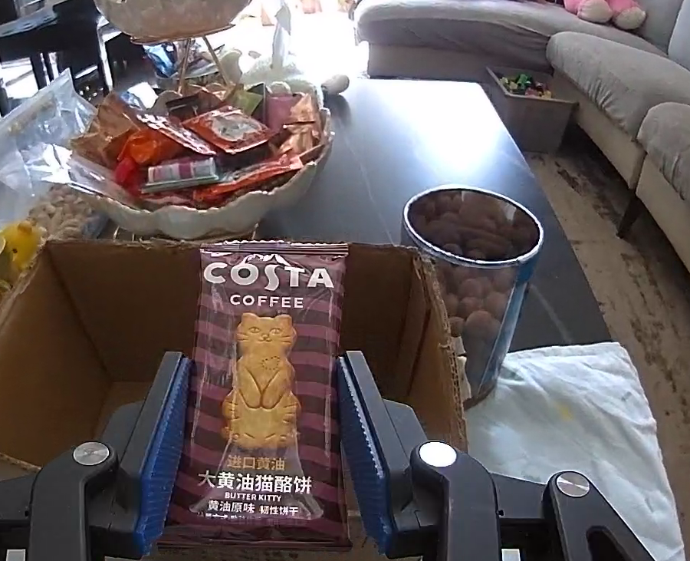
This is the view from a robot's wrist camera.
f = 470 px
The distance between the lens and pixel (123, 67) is 1761 millimetres.
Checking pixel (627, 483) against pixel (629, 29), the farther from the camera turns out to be pixel (629, 29).
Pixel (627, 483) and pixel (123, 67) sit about 2180 millimetres from each other.
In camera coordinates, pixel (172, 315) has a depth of 285 millimetres.
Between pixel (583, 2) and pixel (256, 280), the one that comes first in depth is pixel (256, 280).
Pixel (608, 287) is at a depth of 1032 millimetres.
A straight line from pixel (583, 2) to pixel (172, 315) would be 2101 millimetres long.
